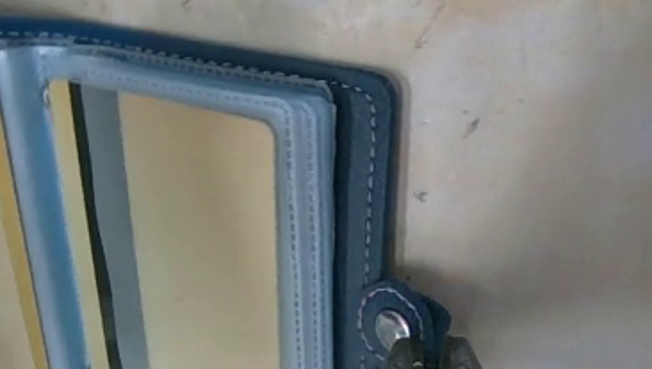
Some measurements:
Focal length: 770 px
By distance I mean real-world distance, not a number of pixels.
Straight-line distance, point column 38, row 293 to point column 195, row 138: 63 millimetres.
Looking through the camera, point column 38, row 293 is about 187 millimetres away.
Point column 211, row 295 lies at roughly 163 millimetres from the camera.
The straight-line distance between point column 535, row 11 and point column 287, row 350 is 82 millimetres.
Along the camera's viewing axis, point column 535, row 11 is 125 millimetres out.
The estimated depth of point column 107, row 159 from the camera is 166 millimetres.
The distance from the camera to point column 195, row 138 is 152 millimetres.
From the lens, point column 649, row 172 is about 123 millimetres away.
